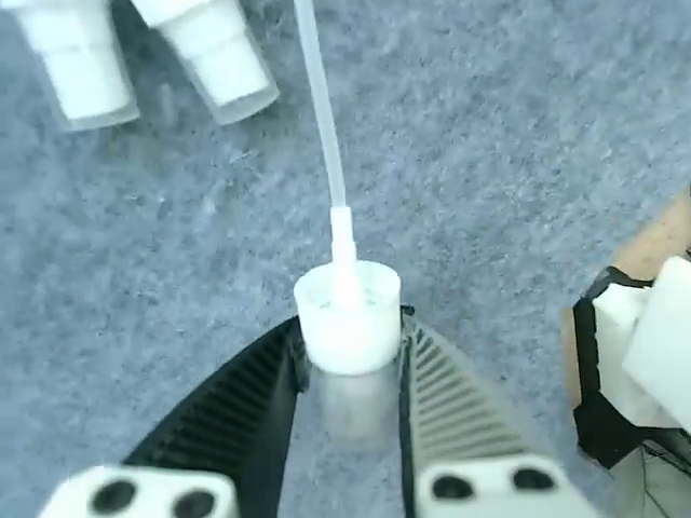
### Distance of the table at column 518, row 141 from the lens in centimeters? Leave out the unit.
14.0

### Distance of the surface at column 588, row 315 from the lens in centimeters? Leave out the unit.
17.1

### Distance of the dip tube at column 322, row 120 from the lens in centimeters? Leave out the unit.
13.0

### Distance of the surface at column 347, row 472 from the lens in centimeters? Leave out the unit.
18.7

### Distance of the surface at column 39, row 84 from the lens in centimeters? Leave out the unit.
11.8

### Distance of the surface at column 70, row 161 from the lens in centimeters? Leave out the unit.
12.6

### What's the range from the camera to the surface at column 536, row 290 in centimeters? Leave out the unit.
16.3

